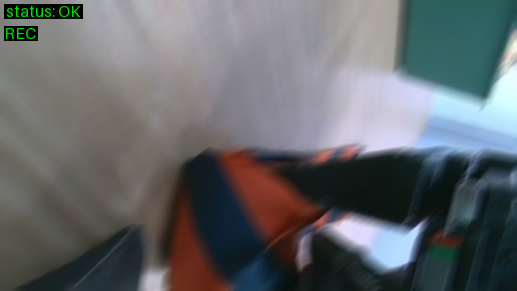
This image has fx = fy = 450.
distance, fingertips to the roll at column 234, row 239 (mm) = 4
